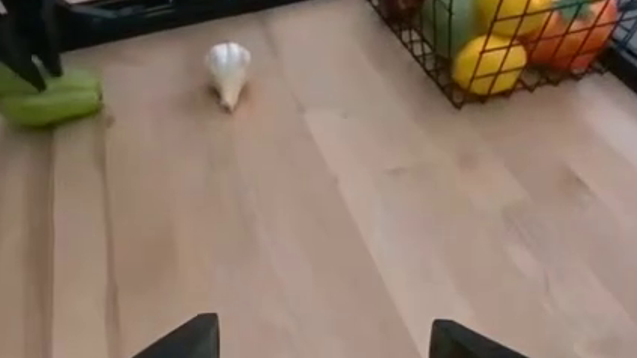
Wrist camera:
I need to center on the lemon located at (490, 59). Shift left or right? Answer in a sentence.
In the photo, the lemon located at (490, 59) is found to the right of the gripper.
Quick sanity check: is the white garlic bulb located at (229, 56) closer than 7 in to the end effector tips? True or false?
False.
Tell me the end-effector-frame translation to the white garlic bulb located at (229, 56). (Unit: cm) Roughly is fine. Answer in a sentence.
Using the gripper's own axes, the move from the fingertips to the white garlic bulb located at (229, 56) is 6 cm to the left, 7 cm up and 41 cm forward.
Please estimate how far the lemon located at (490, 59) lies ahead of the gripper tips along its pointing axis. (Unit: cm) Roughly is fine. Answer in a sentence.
For the fingertips to be even with the lemon located at (490, 59), the arm must advance 36 cm.
